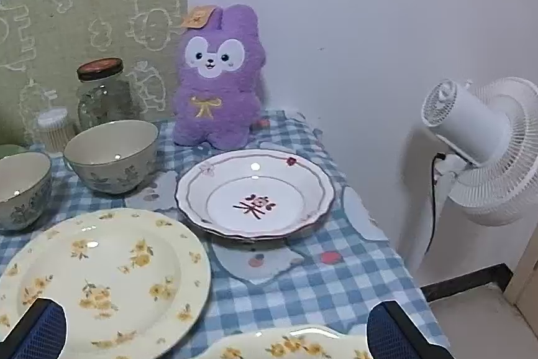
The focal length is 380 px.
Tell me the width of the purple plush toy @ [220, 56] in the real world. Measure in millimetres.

120

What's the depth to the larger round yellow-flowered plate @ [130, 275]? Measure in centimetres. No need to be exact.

37

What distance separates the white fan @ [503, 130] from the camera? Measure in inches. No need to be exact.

20

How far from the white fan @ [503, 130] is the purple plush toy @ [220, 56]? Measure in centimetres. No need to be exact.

50

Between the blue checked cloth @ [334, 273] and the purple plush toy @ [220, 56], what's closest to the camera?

blue checked cloth

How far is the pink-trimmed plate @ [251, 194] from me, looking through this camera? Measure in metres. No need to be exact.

0.46

